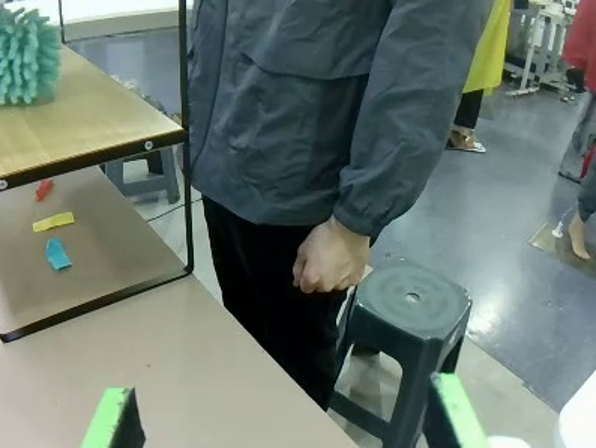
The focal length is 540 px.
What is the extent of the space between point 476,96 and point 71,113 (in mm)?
3019

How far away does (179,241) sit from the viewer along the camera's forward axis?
2107 mm

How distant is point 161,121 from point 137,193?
1880 millimetres

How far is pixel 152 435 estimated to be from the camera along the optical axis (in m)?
0.385

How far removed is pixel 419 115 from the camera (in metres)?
0.533

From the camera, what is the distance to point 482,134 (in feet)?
11.291

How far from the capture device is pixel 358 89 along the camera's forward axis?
2.026ft

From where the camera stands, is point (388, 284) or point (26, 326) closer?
point (26, 326)

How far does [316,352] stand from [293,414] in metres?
0.467

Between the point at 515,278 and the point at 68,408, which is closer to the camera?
the point at 68,408

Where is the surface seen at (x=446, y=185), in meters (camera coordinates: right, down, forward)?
(0.772, -0.199, 2.730)

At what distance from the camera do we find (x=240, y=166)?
69.2cm

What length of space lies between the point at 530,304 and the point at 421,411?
0.951m

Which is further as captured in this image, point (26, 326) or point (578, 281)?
point (578, 281)

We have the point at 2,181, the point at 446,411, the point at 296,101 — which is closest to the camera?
the point at 446,411

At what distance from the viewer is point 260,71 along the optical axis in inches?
24.50

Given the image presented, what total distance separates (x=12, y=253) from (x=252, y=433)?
0.351 meters

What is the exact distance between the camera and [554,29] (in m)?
4.360

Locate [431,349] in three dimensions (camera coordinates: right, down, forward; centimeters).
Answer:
(30.4, 28.0, 117.4)

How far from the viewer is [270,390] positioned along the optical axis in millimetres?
439

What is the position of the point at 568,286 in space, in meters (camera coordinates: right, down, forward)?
(1.150, 0.256, 2.092)

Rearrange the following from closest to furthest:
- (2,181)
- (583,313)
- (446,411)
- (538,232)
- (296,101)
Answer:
(446,411), (2,181), (296,101), (583,313), (538,232)

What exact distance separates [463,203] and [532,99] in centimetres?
236.1
